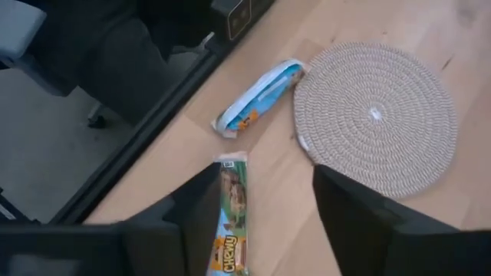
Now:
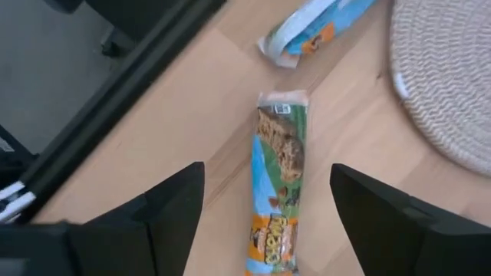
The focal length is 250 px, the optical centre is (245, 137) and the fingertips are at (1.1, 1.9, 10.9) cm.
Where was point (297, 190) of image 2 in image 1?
[243, 218]
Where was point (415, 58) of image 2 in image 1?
[309, 126]
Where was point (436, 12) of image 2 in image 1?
[318, 98]
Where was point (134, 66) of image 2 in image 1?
[131, 143]
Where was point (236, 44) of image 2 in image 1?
[198, 124]
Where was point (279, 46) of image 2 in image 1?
[224, 125]
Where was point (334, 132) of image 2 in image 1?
[266, 177]
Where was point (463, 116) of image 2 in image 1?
[345, 159]
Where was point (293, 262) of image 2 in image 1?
[245, 271]
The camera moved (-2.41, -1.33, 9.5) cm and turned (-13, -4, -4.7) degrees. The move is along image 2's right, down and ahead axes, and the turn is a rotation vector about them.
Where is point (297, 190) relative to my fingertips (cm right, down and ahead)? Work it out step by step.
Same point in image 1: (243, 218)
Lens distortion: small
Corrected for the turn = (243, 218) rotated by (13, 4, 4.7) degrees = (256, 159)
Shift in x = 256 - 297 = -41 px
Pixels from centre = 256 - 245 = 11 px
Depth = (focal length · move right - pixels from centre · move ahead) / shift = (250 · (-2.41) - 11 · 9.5) / (-41) = (-602.5 - 104.5) / (-41) = -707 / (-41) = 17.2 cm
Right of the camera = (x - centre x) · depth / focal length = (297 - 245) · 17.2 / 250 = 3.6 cm
Down from the camera = (y - centre y) · depth / focal length = (190 - 137) · 17.2 / 250 = 3.6 cm
Offset = (right, down, depth) - fingertips = (3.6, 3.6, 17.2) - (1.1, 1.9, 10.9) = (2.5, 1.7, 6.3) cm
Between the fingers? no
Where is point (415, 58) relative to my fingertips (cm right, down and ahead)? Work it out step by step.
Same point in image 1: (309, 126)
Lens distortion: small
Corrected for the turn = (309, 126) rotated by (13, 4, 4.7) degrees = (334, 73)
Shift in x = 334 - 415 = -81 px
Pixels from centre = 334 - 245 = 89 px
Depth = (focal length · move right - pixels from centre · move ahead) / shift = (250 · (-2.41) - 89 · 9.5) / (-81) = (-602.5 - 845.5) / (-81) = -1448 / (-81) = 17.9 cm
Right of the camera = (x - centre x) · depth / focal length = (415 - 245) · 17.9 / 250 = 12.2 cm
Down from the camera = (y - centre y) · depth / focal length = (58 - 137) · 17.9 / 250 = -5.7 cm
Offset = (right, down, depth) - fingertips = (12.2, -5.7, 17.9) - (1.1, 1.9, 10.9) = (11.1, -7.6, 7.0) cm
Between the fingers? no
